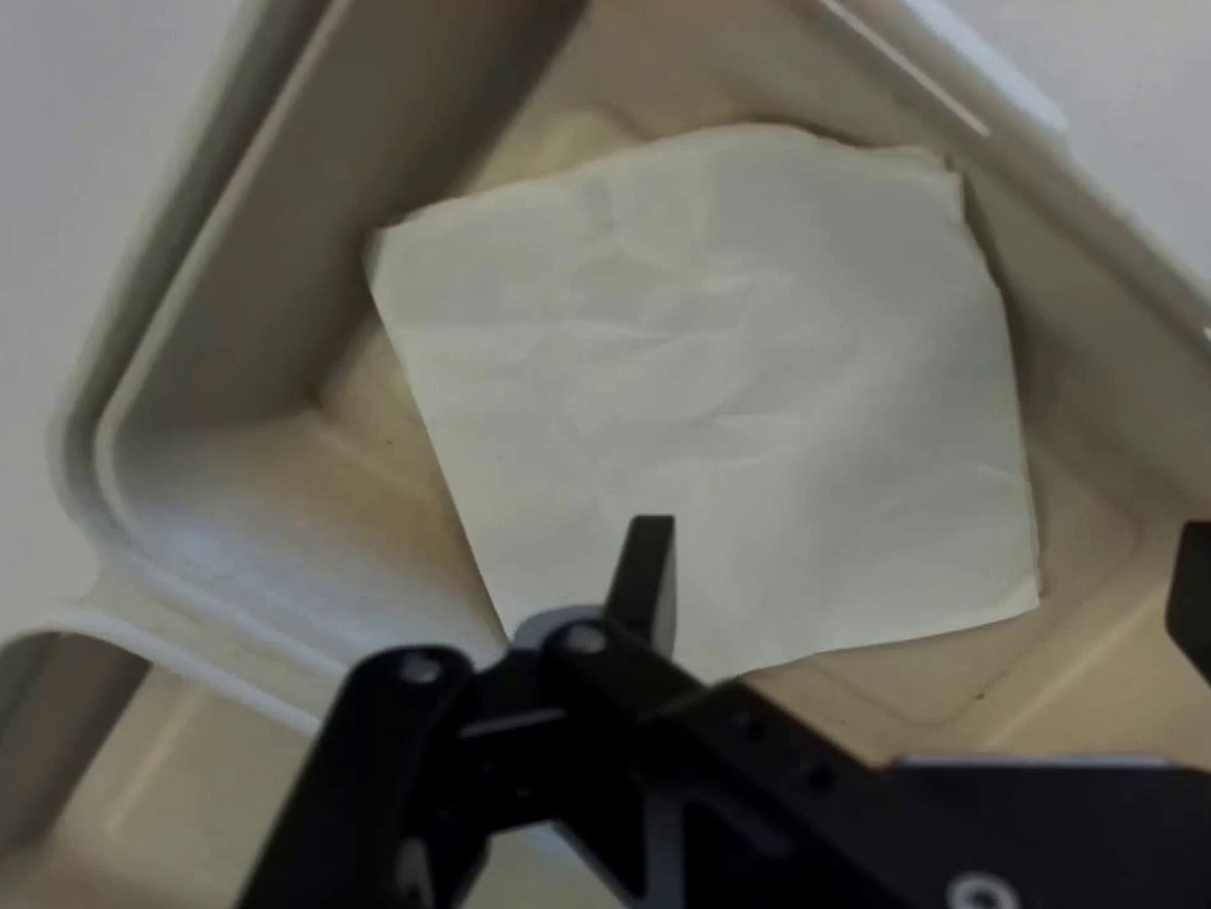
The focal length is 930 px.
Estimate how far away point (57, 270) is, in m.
0.187
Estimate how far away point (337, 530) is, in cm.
19.2
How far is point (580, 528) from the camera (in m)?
0.207
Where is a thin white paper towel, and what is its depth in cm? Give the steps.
Position in the image: (696, 326)
Opposite edges: (439, 458), (1008, 345)
Size in pixels = sqrt((1008 - 439)**2 + (458 - 345)**2) = 580 px
Physical size ~ 12.3 cm
Depth = focal length * physical size / size in pixels = 930 * 12.3 / 580 = 19.7 cm
